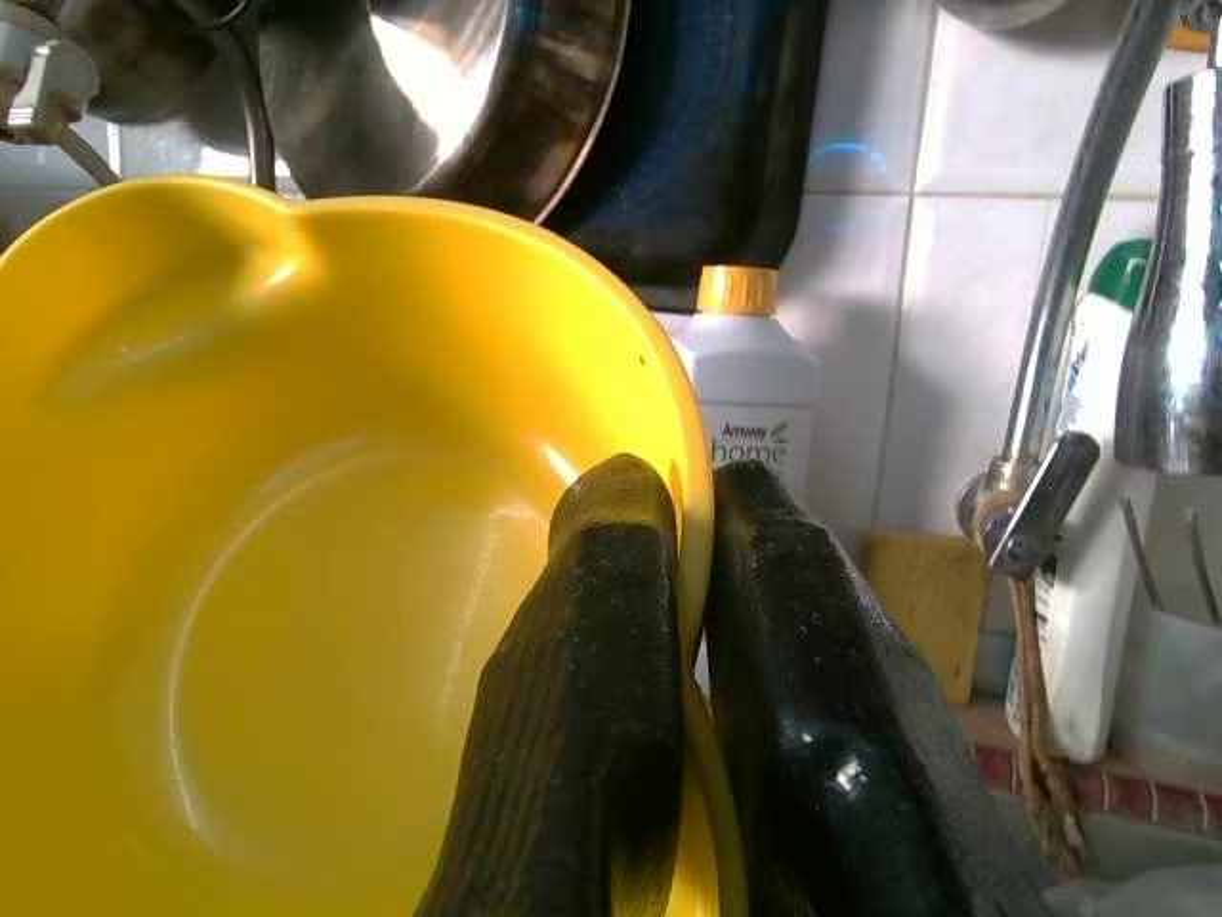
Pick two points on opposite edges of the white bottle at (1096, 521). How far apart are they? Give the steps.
Physical span ~ 24.1 cm
Opposite edges: (1065, 756), (1134, 240)
Apparent span = sqrt((1134 - 1065)**2 + (756 - 240)**2) = 521 px
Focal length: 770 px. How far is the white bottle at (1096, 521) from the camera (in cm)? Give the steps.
Distance = focal length * physical span / apparent span = 770 * 24.1 / 521 = 35.6 cm
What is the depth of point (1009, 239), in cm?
40.3
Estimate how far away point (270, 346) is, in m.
0.142
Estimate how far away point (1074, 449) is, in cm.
32.9
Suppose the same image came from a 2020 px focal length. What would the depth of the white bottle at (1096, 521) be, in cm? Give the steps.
Distance = focal length * physical span / apparent span = 2020 * 24.1 / 521 = 93.4 cm
